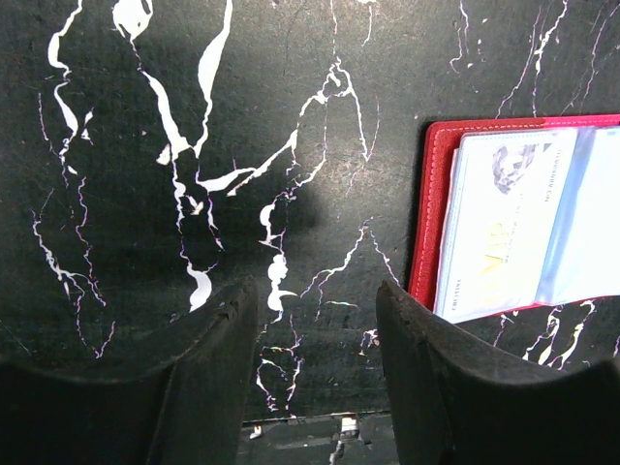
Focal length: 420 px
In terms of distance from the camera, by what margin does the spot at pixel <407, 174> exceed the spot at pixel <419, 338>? Roughly 3.6 inches.
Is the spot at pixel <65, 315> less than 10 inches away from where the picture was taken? Yes.
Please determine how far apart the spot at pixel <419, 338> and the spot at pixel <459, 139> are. The distance is about 4.4 inches.
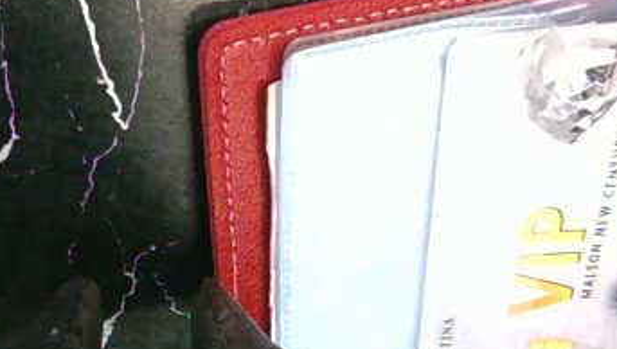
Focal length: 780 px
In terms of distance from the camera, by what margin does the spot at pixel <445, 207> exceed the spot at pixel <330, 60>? Roughly 0.9 inches.
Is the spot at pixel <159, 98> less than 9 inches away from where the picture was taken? Yes.
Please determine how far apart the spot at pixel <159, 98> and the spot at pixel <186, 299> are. The distance is about 1.8 inches.
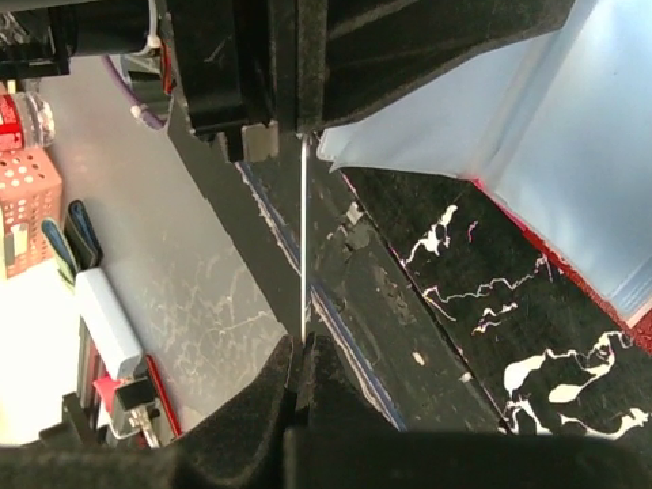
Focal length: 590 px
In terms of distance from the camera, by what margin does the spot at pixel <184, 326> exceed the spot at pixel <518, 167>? Roughly 13.0 inches.
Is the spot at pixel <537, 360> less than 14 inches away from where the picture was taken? Yes.
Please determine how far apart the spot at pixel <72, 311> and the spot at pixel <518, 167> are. The distance is about 29.0 inches.
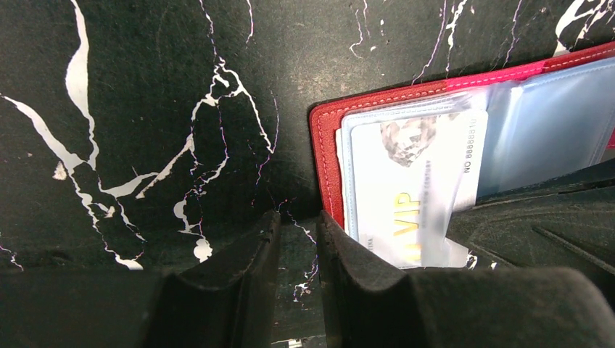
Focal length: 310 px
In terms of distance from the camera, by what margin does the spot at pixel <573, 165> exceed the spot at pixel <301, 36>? Roughly 1.8 inches.
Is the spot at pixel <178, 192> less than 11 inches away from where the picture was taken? Yes.
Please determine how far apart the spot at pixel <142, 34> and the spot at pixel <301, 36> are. The distance is about 2.0 inches.
